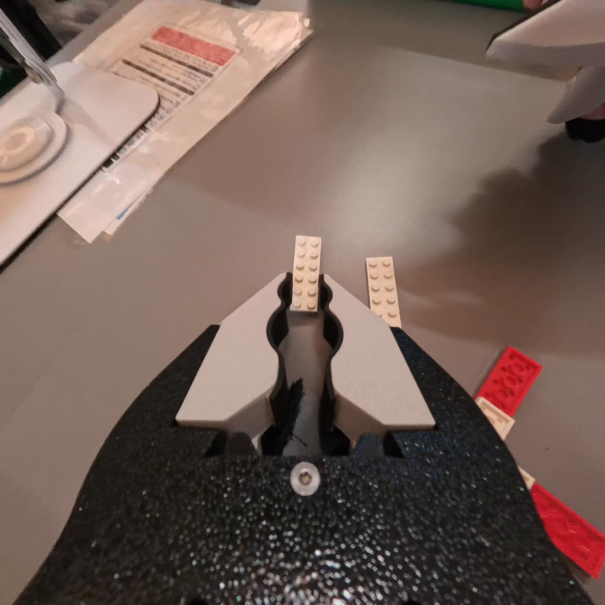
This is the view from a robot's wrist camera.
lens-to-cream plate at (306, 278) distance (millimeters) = 157
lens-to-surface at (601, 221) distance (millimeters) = 152
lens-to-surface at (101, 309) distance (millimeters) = 173
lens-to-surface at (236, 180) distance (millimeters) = 198
